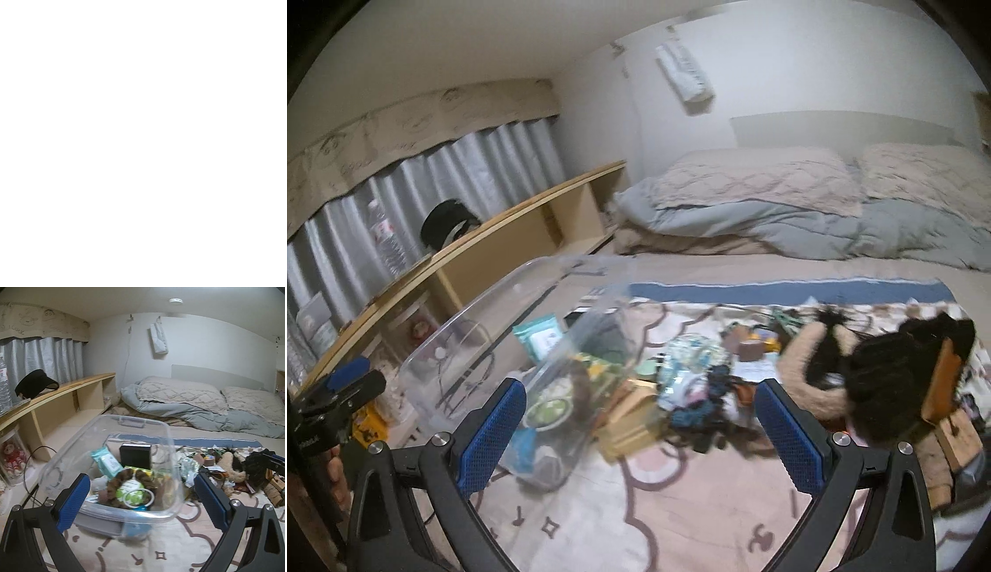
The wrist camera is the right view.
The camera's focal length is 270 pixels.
lens-to-spot at pixel 549,108 distance: 43.5 in
lens-to-spot at pixel 553,247 distance: 47.7 in
lens-to-spot at pixel 423,201 distance: 27.3 in
